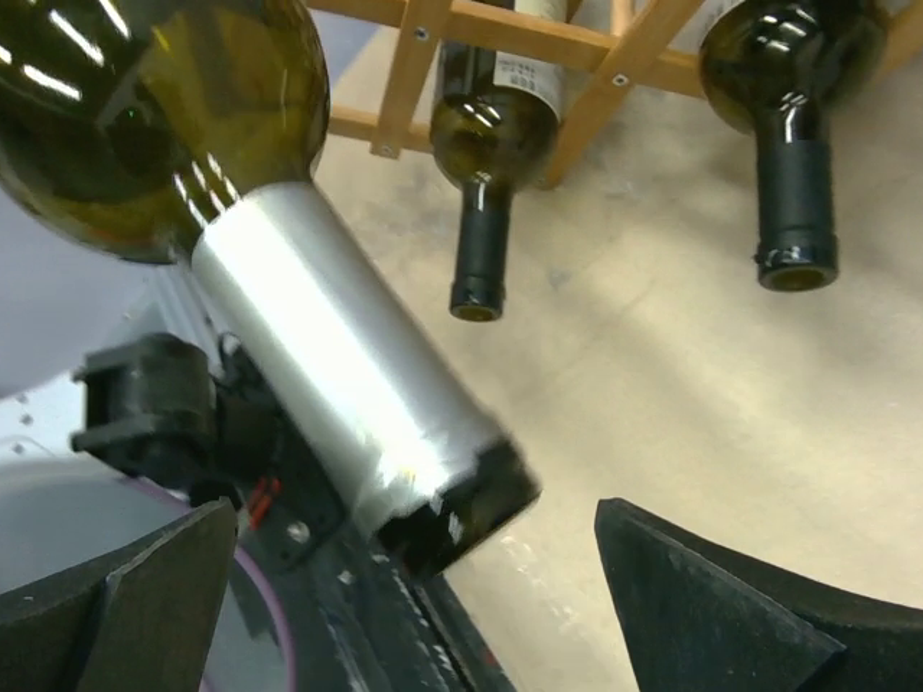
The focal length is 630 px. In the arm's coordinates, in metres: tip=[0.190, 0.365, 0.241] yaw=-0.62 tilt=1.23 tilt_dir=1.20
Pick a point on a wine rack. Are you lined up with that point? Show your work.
Wine rack: pixel (628, 58)
Spot straight below the gripper: (666, 571)
Offset right in the picture: about 0.046 m, after correcting for the viewing angle (in raw pixels, the point is left of the landing spot)
Offset up in the picture: about 0.231 m
Picture right, in the arm's axes = (cos(yaw), sin(yaw)) = (cos(-0.62), sin(-0.62)) = (0.814, -0.581)
Picture up, in the arm's axes = (-sin(yaw), cos(yaw)) = (0.581, 0.814)
Move = offset right * picture right + offset up * picture up = 0.046 * (0.814, -0.581) + 0.231 * (0.581, 0.814) = (0.172, 0.161) m
Goal = tip + move = (0.190, 0.365) + (0.172, 0.161) = (0.362, 0.526) m
Distance to move = sqrt(0.172^2 + 0.161^2) = 0.236 m
Lined up (within 0.02 m)? 0.236 >= 0.02, so no
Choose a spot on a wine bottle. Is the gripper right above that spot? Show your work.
Wine bottle: pixel (789, 54)
Spot straight below the gripper: (666, 571)
Offset right in the picture: about 0.109 m
Offset up in the picture: about 0.191 m
Picture right, in the arm's axes = (cos(yaw), sin(yaw)) = (cos(-0.62), sin(-0.62)) = (0.814, -0.581)
Picture up, in the arm's axes = (-sin(yaw), cos(yaw)) = (0.581, 0.814)
Move = offset right * picture right + offset up * picture up = 0.109 * (0.814, -0.581) + 0.191 * (0.581, 0.814) = (0.200, 0.092) m
Goal = tip + move = (0.190, 0.365) + (0.200, 0.092) = (0.390, 0.457) m
Distance to move = sqrt(0.200^2 + 0.092^2) = 0.220 m
Lined up (within 0.02 m)? 0.220 >= 0.02, so no
